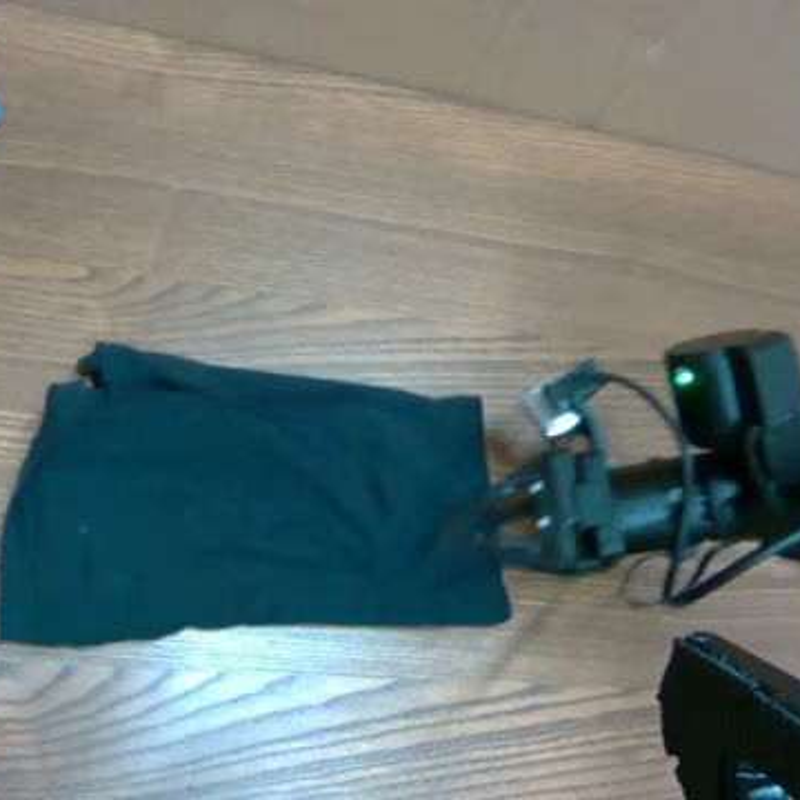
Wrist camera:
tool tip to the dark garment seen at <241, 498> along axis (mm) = 346
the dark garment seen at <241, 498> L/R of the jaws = left
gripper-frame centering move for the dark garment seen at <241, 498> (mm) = 61 left, 206 down
